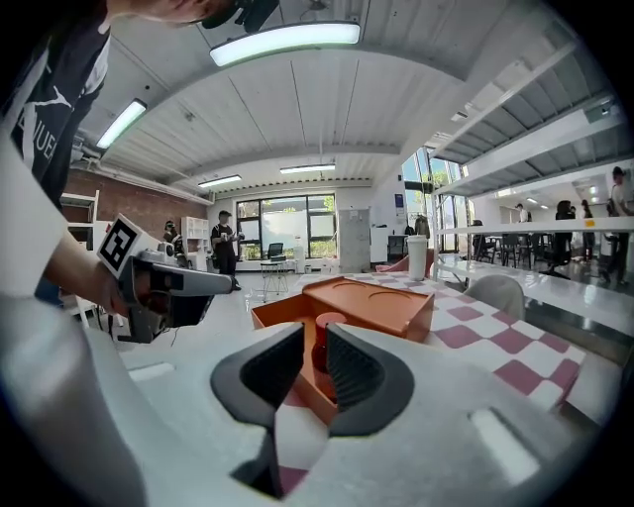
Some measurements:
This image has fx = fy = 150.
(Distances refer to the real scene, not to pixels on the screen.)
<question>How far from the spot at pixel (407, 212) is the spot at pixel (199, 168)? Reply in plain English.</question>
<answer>As the crow flies, the spot at pixel (199, 168) to the spot at pixel (407, 212) is 6.19 metres.</answer>
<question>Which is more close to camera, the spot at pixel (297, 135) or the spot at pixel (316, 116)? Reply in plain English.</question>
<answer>Of the spot at pixel (297, 135) and the spot at pixel (316, 116), the shallower in depth is the spot at pixel (316, 116).</answer>
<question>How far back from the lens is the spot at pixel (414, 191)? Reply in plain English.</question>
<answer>Relative to the camera, the spot at pixel (414, 191) sits at a depth of 4.58 metres.</answer>
